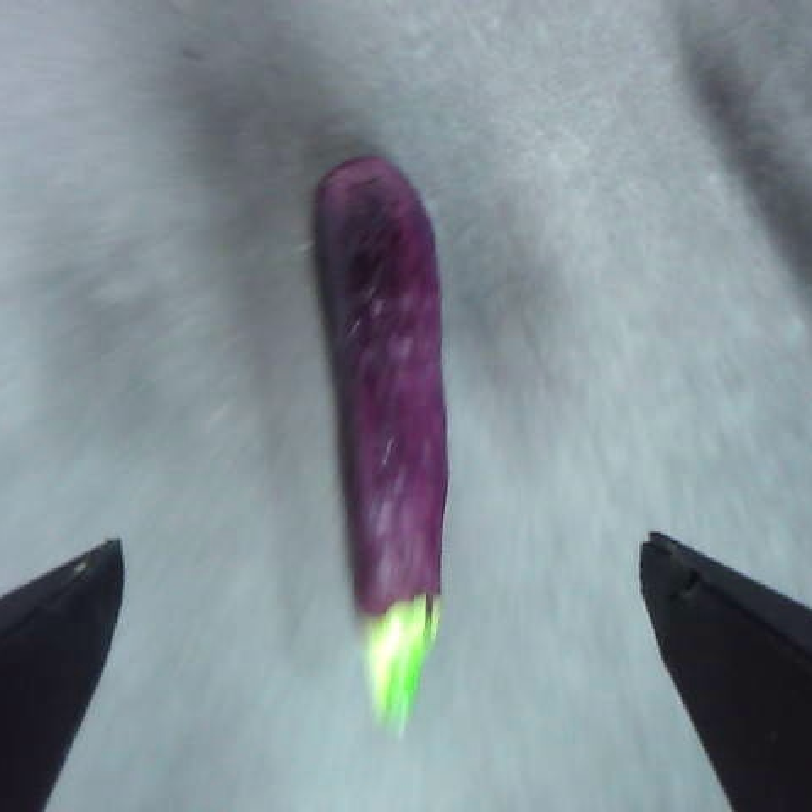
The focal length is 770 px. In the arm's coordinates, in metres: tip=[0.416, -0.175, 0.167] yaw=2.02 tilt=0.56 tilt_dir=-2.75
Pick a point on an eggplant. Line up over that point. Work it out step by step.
Eggplant: pixel (389, 423)
Going straight down, the gripper lands at: (373, 562)
Error right in the picture: about 0.006 m
Error up in the picture: about 0.045 m
Picture right, in the arm's axes = (cos(yaw), sin(yaw)) = (cos(2.02), sin(2.02)) = (-0.434, 0.901)
Picture up, in the arm's axes = (-sin(yaw), cos(yaw)) = (-0.901, -0.434)
Move = error right * picture right + error up * picture up = 0.006 * (-0.434, 0.901) + 0.045 * (-0.901, -0.434) = (-0.043, -0.014) m
New position = tip + move = (0.416, -0.175) + (-0.043, -0.014) = (0.373, -0.189) m
Length of the move = sqrt((-0.043)^2 + (-0.014)^2) = 0.045 m
Lined up to begin with (within 0.02 m)? 0.045 >= 0.02, so no
